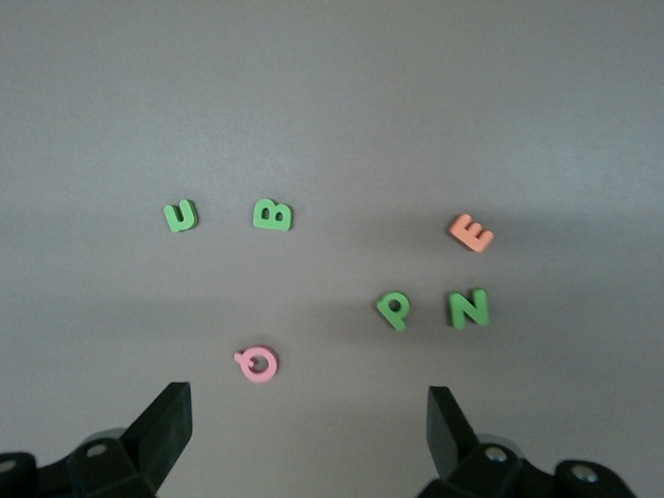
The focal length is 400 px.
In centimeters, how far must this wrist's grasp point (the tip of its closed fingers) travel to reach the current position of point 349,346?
19.7

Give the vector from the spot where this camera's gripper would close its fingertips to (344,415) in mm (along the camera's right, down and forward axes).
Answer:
(19, 86, 203)

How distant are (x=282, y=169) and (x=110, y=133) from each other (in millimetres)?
150

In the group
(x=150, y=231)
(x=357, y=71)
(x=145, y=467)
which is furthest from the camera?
(x=150, y=231)

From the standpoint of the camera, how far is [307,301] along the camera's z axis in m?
0.354

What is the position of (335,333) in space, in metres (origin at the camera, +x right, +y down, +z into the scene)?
(0.000, 0.071, 0.358)

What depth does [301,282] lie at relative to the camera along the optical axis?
1.157ft

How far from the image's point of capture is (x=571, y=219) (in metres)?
0.338

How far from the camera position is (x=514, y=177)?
335mm

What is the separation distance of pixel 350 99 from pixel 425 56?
7.0 cm

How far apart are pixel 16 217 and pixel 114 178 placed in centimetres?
9.7

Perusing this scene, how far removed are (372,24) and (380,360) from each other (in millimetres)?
283

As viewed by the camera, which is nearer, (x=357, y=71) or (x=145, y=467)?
(x=145, y=467)

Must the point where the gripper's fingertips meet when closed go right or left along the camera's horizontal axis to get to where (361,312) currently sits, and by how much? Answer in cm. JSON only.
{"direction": "right", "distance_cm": 3.3}

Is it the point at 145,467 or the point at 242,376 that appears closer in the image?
the point at 145,467

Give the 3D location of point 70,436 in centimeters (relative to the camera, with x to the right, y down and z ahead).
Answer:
(-25.2, 17.4, 37.9)

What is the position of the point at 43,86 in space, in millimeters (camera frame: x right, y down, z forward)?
(-246, -141, 336)

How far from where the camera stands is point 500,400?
361mm

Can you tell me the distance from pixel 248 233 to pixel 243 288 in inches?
1.93

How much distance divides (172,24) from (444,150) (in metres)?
0.246

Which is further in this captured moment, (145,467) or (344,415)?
(344,415)

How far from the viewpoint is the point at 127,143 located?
1.117ft

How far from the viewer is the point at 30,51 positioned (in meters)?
0.332

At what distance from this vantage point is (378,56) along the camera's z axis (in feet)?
1.067

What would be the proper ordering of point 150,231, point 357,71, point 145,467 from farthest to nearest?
point 150,231 > point 357,71 > point 145,467

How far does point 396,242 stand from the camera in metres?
0.345

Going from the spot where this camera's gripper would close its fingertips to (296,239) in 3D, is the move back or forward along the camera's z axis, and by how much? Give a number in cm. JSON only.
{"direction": "forward", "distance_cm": 18.3}
